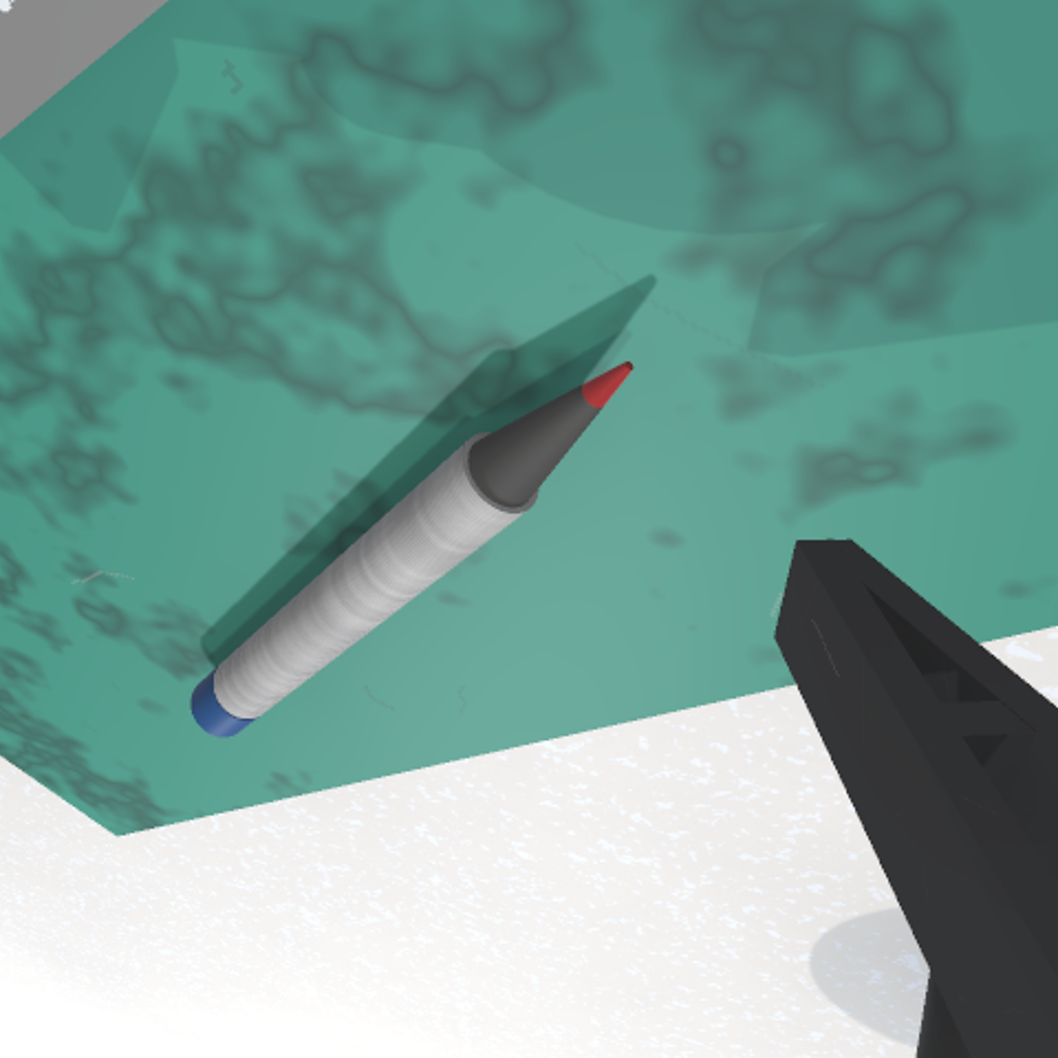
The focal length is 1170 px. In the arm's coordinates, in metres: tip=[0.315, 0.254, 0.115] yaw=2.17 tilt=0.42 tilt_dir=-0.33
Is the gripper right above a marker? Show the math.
Marker: pixel (400, 556)
Where the gripper would land: (493, 265)
Gap right in the picture: about -0.008 m
Gap up in the picture: about -0.043 m
Picture right, in the arm's axes = (cos(yaw), sin(yaw)) = (cos(2.17), sin(2.17)) = (-0.564, 0.826)
Picture up, in the arm's axes = (-sin(yaw), cos(yaw)) = (-0.826, -0.564)
Move = gap right * picture right + gap up * picture up = -0.008 * (-0.564, 0.826) + (-0.043) * (-0.826, -0.564) = (0.040, 0.018) m
New position = tip + move = (0.315, 0.254) + (0.040, 0.018) = (0.355, 0.272) m
Length of the move = sqrt(0.040^2 + 0.018^2) = 0.044 m
Lined up (within 0.02 m)? 0.044 >= 0.02, so no
